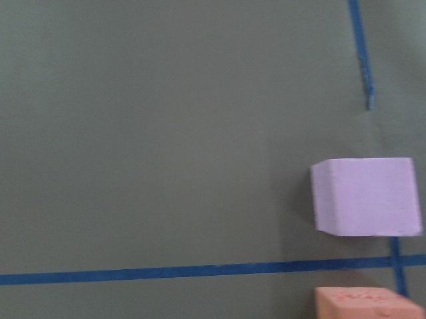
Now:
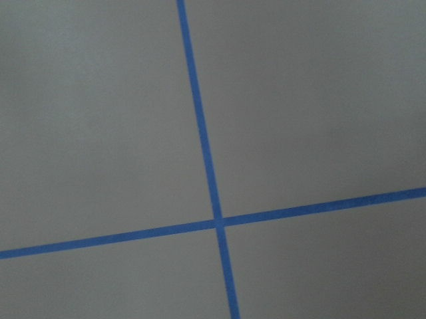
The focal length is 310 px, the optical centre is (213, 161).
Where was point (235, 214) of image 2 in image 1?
out of view
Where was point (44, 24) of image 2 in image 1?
out of view
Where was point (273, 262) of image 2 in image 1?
out of view
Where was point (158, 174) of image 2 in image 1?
out of view
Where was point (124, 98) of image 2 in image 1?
out of view
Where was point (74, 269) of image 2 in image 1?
out of view
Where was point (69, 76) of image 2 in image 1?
out of view
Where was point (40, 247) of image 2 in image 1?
out of view
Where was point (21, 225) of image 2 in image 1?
out of view
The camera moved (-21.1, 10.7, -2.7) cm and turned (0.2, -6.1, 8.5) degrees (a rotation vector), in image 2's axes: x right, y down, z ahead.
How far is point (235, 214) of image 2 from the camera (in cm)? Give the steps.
Same point in image 1: out of view, so can't triangulate
Estimated depth ≈ 34.1 cm
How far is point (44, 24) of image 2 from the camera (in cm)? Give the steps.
Same point in image 1: out of view, so can't triangulate
Estimated depth ≈ 40.6 cm
